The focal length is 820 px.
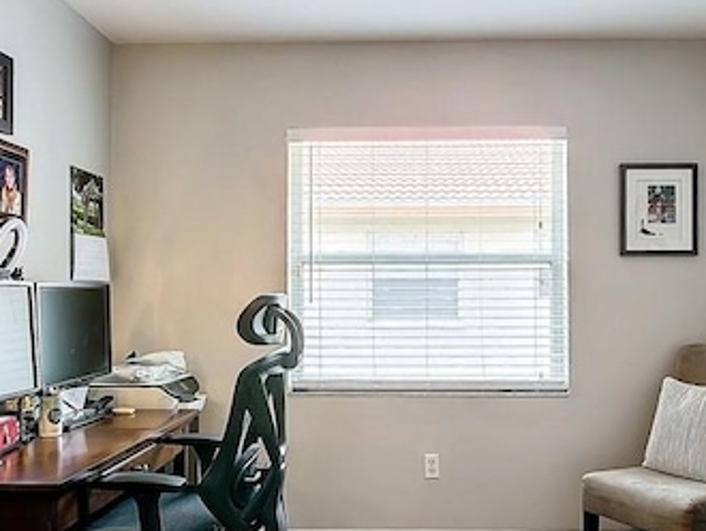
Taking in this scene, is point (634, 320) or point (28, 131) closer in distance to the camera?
point (28, 131)

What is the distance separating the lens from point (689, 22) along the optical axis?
11.4ft

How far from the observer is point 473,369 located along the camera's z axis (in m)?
3.76

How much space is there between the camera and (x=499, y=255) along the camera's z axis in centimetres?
377

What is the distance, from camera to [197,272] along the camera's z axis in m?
3.83

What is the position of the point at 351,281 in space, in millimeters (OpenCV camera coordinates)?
(-2, 77, 3824)

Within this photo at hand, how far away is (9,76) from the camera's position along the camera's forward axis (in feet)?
9.54

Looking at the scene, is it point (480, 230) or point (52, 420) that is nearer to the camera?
point (52, 420)

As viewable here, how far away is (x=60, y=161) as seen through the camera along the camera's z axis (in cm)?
334

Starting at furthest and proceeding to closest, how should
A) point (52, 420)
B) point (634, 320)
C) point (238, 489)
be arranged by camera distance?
point (634, 320) > point (52, 420) > point (238, 489)

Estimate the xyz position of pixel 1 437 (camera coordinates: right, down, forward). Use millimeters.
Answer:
(-1044, 514, 2474)

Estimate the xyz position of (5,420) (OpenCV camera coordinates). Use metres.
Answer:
(-1.06, 0.47, 2.54)

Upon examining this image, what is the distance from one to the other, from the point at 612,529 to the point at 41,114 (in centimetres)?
300

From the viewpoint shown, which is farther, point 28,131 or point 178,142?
point 178,142

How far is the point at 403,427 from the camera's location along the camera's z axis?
3771 millimetres

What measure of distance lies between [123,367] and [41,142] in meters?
1.05

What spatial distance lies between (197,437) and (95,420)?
0.48 metres

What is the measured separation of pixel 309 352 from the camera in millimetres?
3828

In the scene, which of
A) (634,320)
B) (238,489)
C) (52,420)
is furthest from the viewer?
(634,320)

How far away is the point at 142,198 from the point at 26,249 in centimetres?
90

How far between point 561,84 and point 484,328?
1.18 m

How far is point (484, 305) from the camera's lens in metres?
3.77

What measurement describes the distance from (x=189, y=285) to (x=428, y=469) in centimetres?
140
